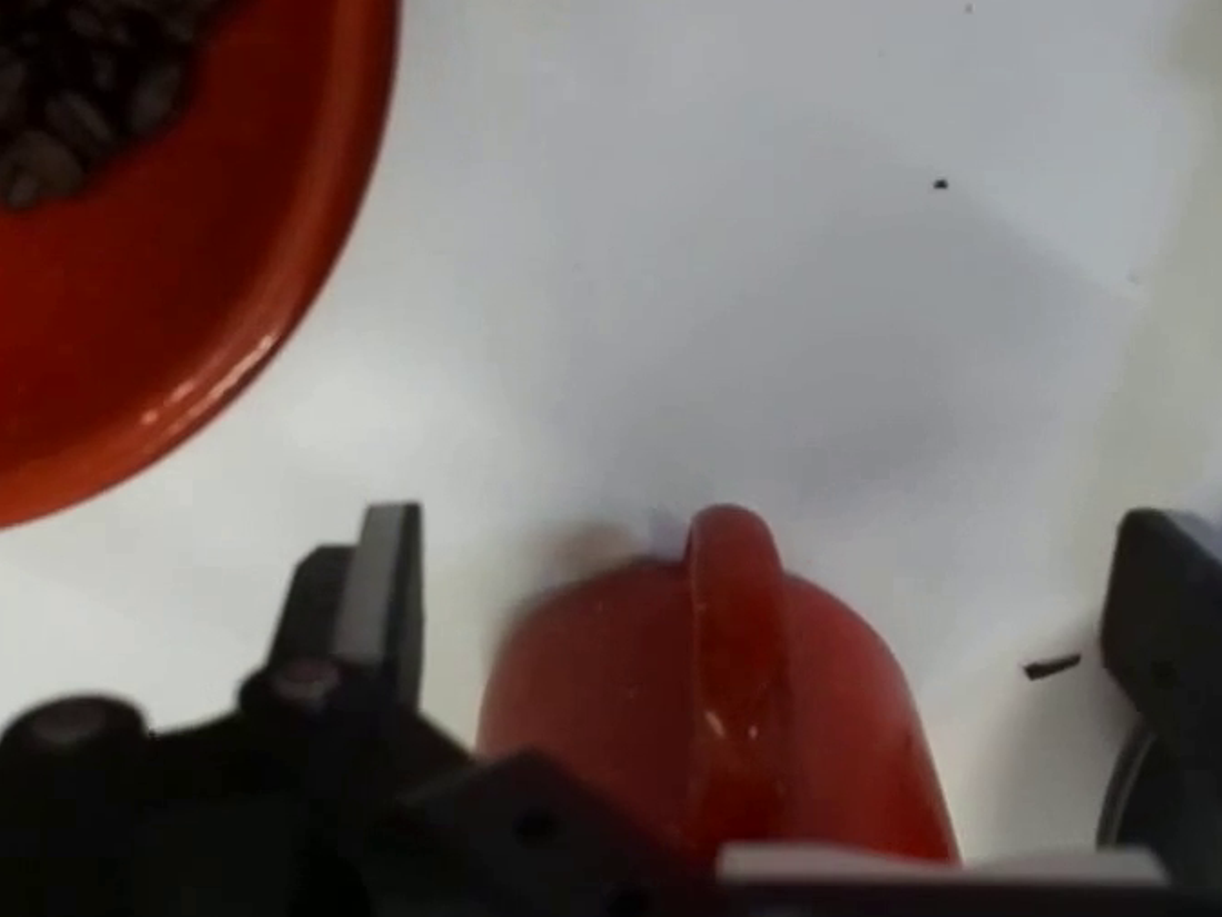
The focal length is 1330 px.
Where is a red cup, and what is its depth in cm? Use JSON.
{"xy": [694, 676], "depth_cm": 19.1}
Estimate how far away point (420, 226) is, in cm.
20.3
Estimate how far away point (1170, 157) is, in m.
0.19
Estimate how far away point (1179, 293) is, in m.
0.20
